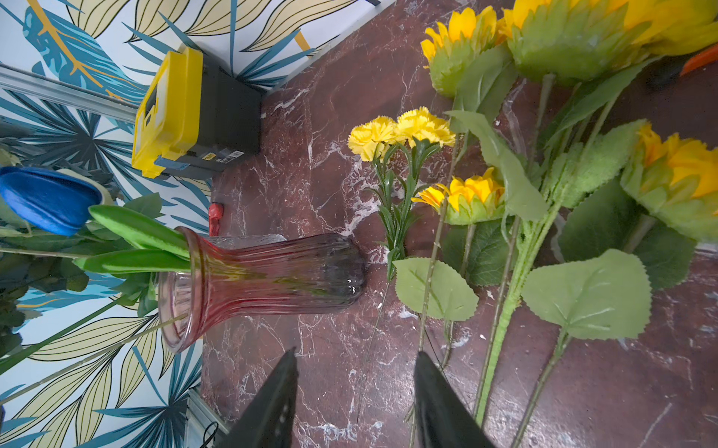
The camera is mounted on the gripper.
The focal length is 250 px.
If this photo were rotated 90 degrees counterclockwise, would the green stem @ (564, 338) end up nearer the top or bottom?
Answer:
top
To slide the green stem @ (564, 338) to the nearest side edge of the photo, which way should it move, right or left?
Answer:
right
